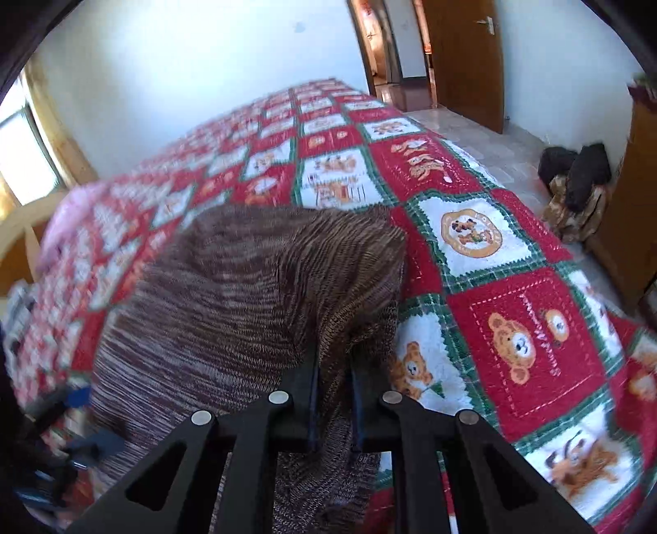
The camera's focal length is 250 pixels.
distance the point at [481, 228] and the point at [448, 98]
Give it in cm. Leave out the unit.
257.4
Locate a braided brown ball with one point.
not in this picture
